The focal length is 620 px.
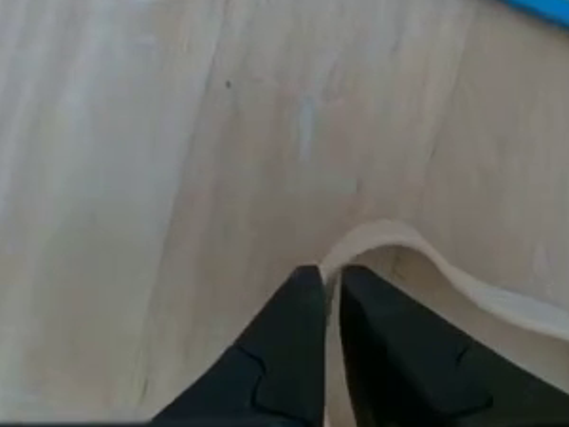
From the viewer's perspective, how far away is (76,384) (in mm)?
124

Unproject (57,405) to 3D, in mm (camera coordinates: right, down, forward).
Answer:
(-46, 38, 124)

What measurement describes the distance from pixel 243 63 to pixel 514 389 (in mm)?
79

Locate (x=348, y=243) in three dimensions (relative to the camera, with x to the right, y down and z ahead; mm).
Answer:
(12, 6, 122)

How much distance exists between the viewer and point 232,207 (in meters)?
0.122

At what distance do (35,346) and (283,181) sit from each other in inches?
2.34

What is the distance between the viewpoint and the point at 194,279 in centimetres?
12.3

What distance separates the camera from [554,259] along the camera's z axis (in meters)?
0.128

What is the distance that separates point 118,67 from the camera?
11.7cm

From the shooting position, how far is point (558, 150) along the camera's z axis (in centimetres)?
12.5

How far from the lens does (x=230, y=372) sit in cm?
6.8

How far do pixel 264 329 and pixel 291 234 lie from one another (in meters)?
0.046

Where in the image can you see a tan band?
[492, 327]

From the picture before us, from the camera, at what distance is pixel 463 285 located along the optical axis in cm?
12.0

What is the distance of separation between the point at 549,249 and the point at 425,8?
5.5 centimetres
